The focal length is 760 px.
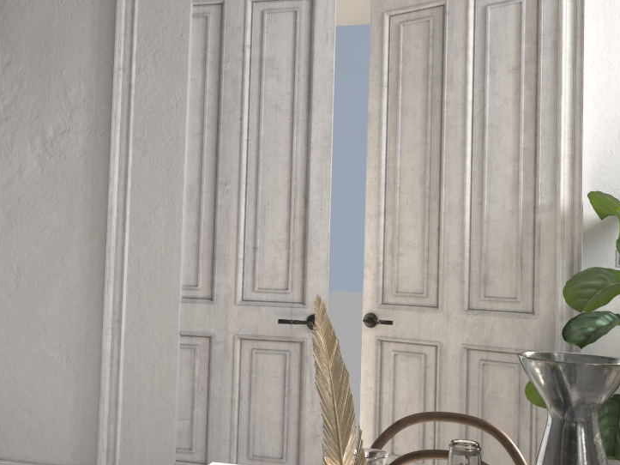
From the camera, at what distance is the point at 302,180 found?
3.91 metres

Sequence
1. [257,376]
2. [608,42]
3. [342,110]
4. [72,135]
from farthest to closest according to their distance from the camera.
[342,110] → [72,135] → [257,376] → [608,42]

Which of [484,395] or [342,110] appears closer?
[484,395]

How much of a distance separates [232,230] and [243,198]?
6.9 inches

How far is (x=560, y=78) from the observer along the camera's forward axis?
3631 millimetres

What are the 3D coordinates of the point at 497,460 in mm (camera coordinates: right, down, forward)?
(904, 1099, 3732)

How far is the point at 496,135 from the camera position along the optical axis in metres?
3.83

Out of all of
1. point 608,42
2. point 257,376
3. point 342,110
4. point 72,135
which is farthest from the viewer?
point 342,110

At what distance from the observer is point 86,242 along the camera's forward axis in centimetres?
411

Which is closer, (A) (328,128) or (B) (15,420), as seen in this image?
(A) (328,128)

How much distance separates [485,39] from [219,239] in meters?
1.69

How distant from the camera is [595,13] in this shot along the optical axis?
11.9 feet

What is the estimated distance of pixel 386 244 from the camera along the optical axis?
163 inches

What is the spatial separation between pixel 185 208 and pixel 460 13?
5.74ft

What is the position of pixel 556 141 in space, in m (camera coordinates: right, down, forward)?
(1.15, -0.43, 3.64)

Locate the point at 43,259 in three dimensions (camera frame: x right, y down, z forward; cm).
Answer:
(-148, 15, 415)

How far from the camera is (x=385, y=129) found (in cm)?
419

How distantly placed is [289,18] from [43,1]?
1.45 meters

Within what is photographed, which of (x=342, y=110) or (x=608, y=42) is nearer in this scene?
(x=608, y=42)

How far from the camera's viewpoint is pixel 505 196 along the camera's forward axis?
379 cm

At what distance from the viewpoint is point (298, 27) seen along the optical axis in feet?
13.0

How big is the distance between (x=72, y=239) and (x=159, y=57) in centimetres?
110

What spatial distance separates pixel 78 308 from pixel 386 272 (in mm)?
1689
